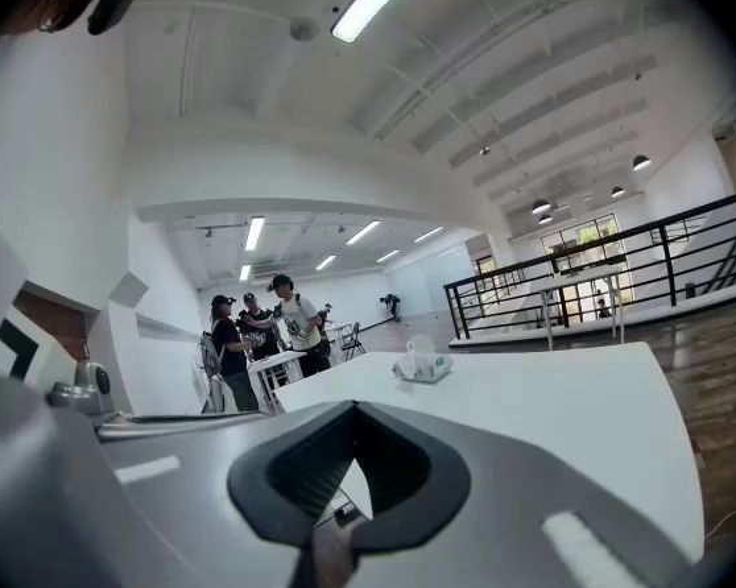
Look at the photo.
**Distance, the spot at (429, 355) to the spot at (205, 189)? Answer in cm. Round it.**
approx. 174 centimeters

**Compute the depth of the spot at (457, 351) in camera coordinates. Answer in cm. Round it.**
approx. 263 centimeters

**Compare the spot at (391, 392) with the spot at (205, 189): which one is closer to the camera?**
the spot at (391, 392)

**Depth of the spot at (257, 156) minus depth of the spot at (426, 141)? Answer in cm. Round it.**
approx. -146 centimeters

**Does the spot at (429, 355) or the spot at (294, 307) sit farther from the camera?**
the spot at (294, 307)

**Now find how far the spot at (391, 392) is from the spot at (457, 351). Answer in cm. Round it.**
approx. 248 centimeters

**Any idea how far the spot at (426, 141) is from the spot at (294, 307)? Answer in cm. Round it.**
approx. 333 centimeters

